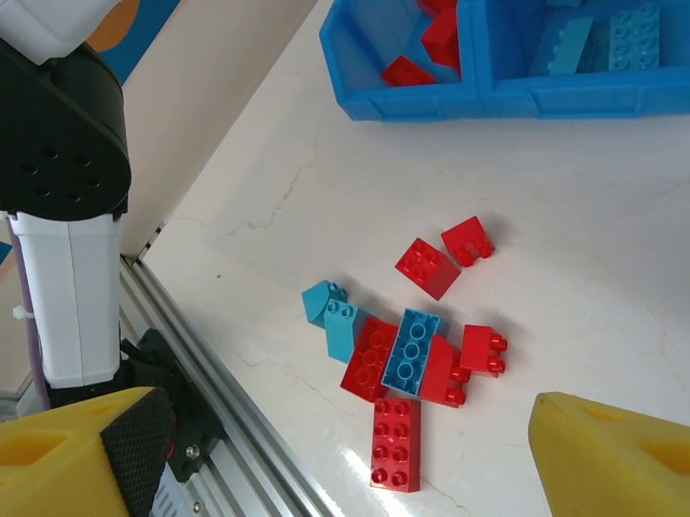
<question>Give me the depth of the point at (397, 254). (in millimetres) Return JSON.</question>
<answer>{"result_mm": 396}</answer>
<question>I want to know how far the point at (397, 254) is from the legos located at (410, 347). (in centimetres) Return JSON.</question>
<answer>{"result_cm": 9.6}</answer>
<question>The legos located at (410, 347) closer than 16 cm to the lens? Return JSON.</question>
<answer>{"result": false}</answer>
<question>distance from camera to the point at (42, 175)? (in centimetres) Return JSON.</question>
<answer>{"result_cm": 20.6}</answer>
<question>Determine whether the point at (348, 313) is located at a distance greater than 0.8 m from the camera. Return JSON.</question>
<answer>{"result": false}</answer>
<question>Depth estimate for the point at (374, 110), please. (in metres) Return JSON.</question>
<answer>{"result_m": 0.427}</answer>
